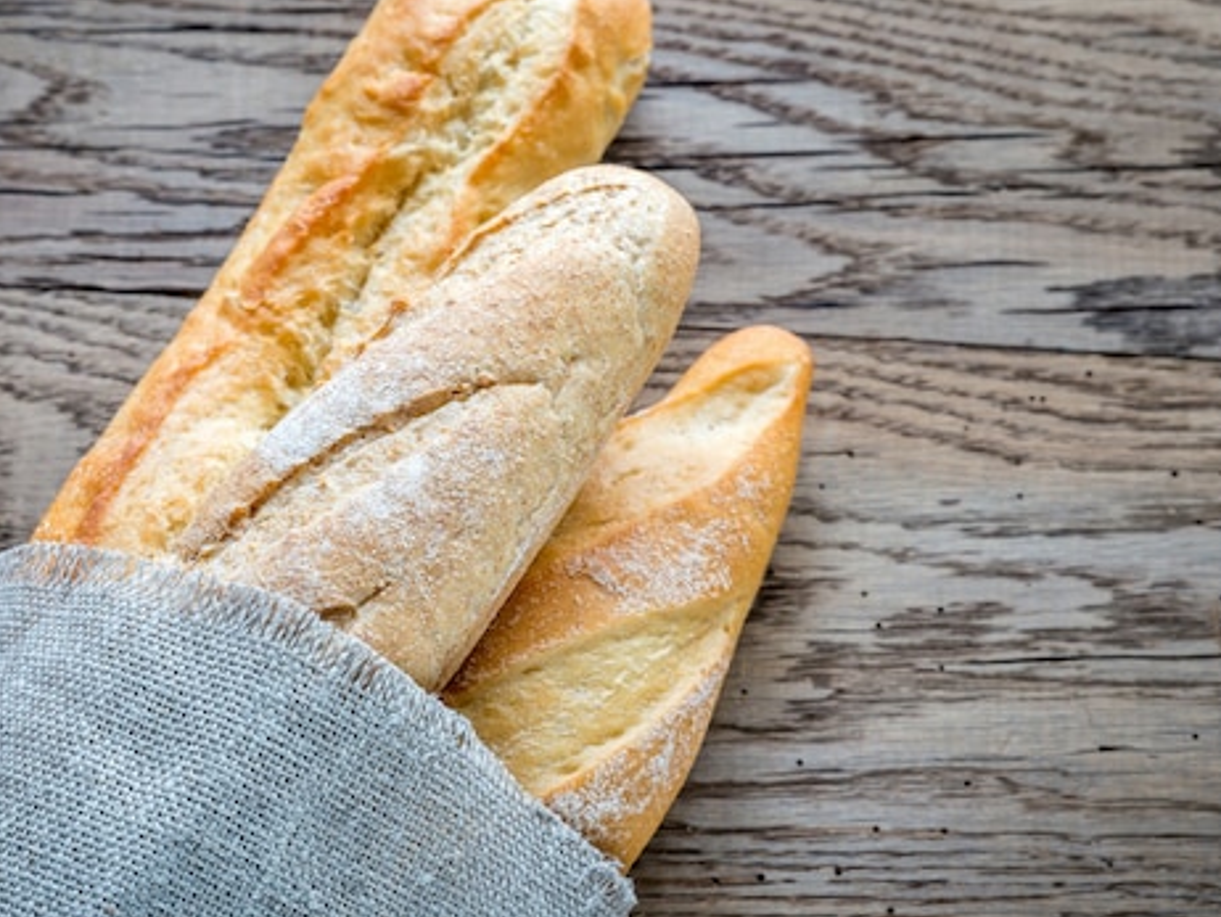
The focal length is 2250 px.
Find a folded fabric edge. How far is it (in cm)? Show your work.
Pixel: (307, 643)
Opposite edges: (11, 548), (630, 881)
Apparent size = sqrt((630 - 11)^2 + (881 - 548)^2) = 703 px
Real size: about 16.8 cm
Depth = focal length * real size / apparent size = 2250 * 16.8 / 703 = 53.8 cm
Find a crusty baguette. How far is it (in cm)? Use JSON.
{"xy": [379, 199], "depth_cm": 60.8}
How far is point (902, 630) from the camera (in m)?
0.65
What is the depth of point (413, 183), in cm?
61.3
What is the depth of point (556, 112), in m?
0.61
